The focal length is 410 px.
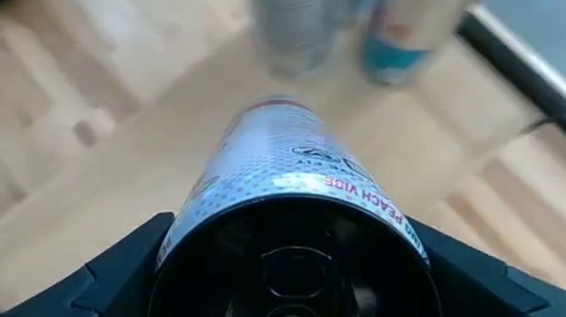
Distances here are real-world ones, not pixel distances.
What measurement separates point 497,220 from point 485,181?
0.04 meters

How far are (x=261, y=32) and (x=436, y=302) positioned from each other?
22.3 centimetres

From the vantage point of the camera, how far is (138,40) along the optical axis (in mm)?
493

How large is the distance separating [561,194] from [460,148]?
8.49 inches

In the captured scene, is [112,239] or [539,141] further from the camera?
[539,141]

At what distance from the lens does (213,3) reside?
49.9 cm

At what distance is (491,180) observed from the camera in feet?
1.47

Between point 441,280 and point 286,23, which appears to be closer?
point 441,280

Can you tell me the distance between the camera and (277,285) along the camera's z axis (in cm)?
8.0

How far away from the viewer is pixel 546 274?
0.43 m

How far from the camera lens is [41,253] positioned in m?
0.30

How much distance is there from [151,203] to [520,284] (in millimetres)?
275

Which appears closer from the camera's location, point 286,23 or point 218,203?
point 218,203

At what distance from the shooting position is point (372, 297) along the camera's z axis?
0.08 m

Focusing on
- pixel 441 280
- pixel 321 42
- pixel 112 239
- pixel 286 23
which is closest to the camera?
pixel 441 280

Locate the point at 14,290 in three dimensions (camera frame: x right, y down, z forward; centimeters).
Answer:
(-20.2, 10.0, 29.4)

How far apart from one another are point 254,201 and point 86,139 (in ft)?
1.50

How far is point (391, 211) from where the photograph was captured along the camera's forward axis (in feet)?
0.27

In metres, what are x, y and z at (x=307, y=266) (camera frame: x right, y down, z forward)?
(0.005, 0.021, 0.080)

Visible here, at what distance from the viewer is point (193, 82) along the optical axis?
0.32 m

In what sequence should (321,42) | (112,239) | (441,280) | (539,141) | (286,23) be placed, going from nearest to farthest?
1. (441,280)
2. (286,23)
3. (321,42)
4. (112,239)
5. (539,141)

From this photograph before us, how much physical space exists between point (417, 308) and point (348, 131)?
24.8cm

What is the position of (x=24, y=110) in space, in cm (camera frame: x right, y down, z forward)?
(-31.6, -5.9, 48.0)
